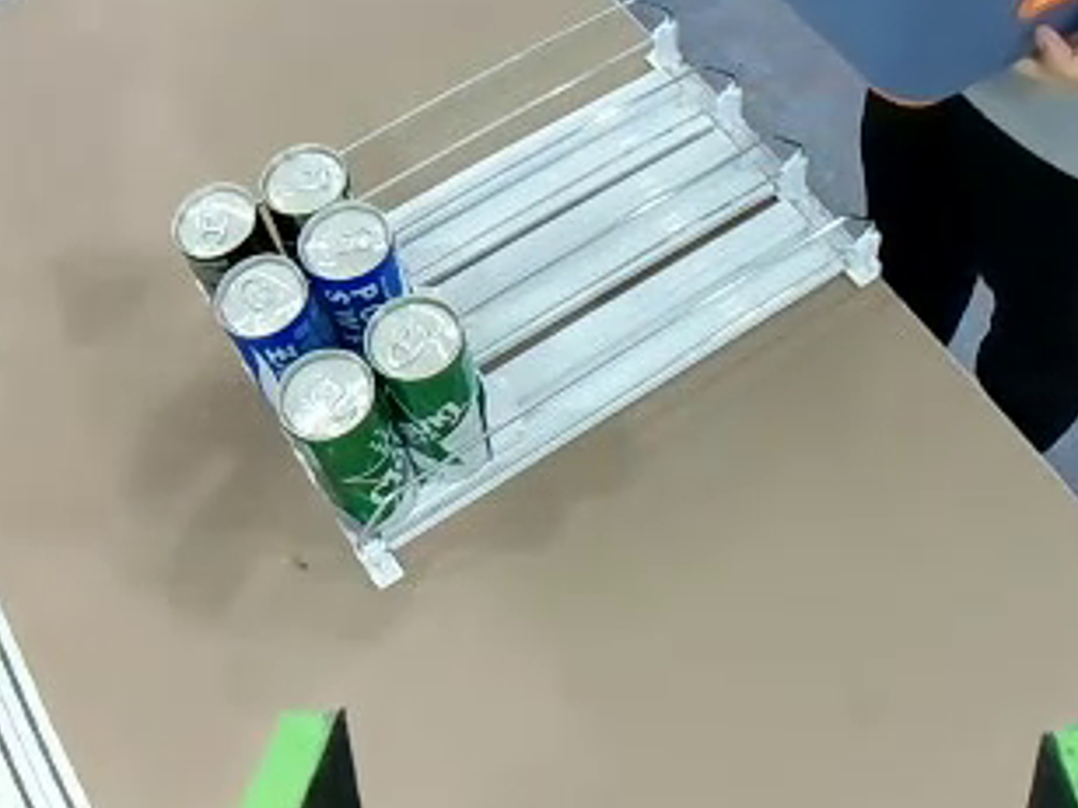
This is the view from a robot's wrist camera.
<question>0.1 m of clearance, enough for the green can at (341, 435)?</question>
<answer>yes</answer>
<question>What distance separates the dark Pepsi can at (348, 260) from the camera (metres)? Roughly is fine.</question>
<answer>0.66</answer>
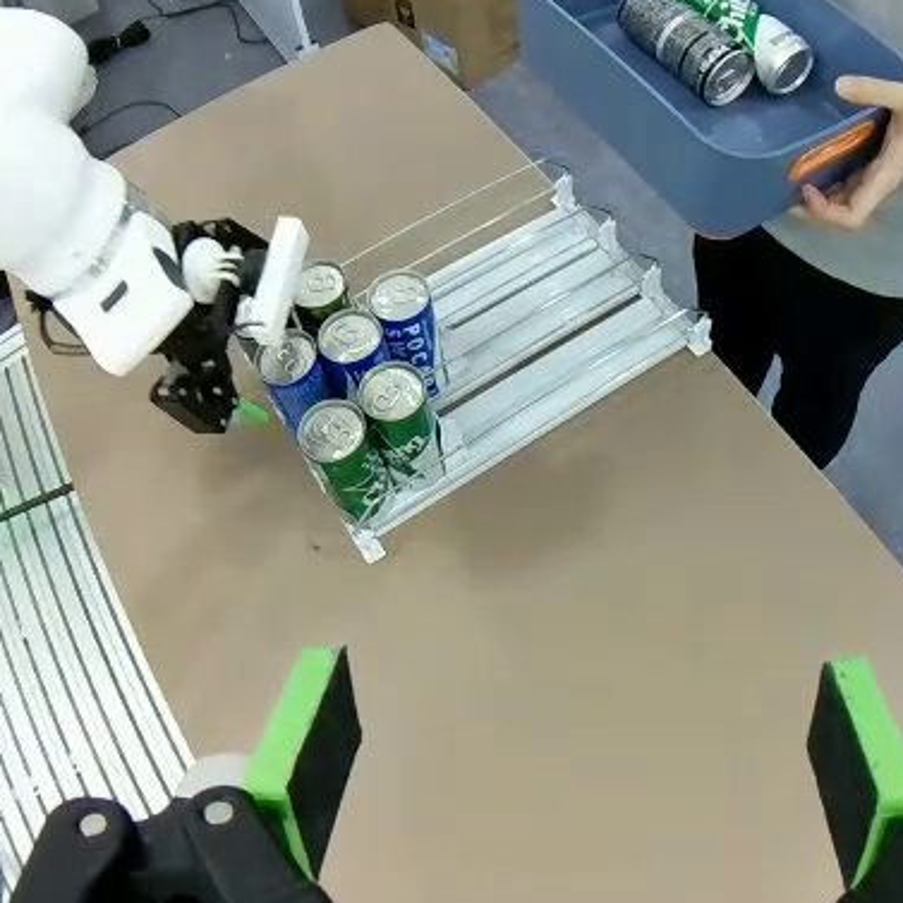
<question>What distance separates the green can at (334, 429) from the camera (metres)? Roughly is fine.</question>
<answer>0.62</answer>
